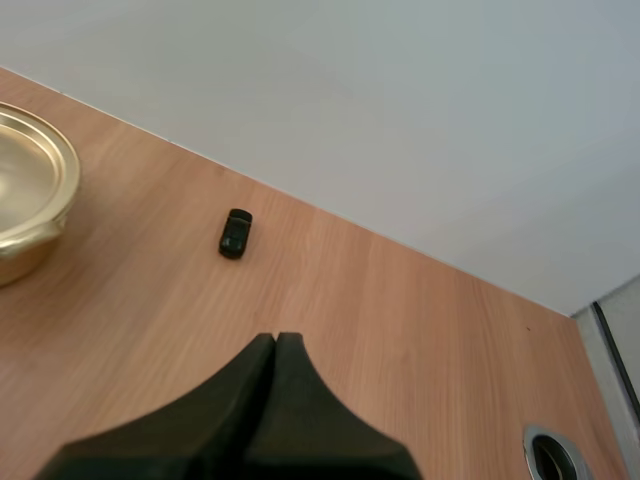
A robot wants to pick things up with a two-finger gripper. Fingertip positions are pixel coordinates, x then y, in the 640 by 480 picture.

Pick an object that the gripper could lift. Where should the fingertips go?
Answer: [[213, 231], [256, 243]]

